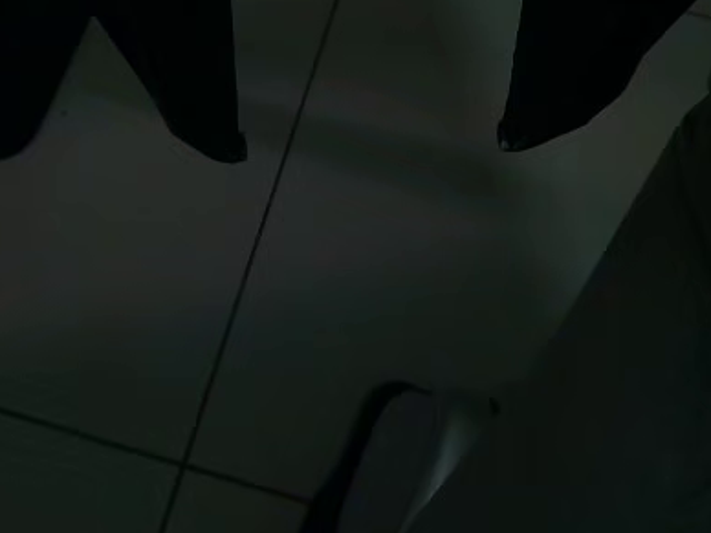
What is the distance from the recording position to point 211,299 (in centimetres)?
57.8

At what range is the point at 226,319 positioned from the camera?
574 mm

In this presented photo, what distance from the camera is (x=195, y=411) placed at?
548mm

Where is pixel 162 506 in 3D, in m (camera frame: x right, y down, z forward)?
(-0.140, 0.174, 0.529)

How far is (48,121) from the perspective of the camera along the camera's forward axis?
612 millimetres

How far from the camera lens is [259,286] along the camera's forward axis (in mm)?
586

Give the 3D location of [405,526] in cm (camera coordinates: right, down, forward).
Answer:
(1.6, 8.5, 24.2)

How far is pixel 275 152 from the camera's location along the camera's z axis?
620 mm

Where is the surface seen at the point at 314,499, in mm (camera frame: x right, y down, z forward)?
(-29, 164, 521)

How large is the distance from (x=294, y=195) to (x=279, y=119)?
0.233 feet

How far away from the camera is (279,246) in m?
0.598

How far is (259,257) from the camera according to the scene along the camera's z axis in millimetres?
593

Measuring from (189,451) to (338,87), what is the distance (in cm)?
33.4

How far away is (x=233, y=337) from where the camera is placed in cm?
57.0
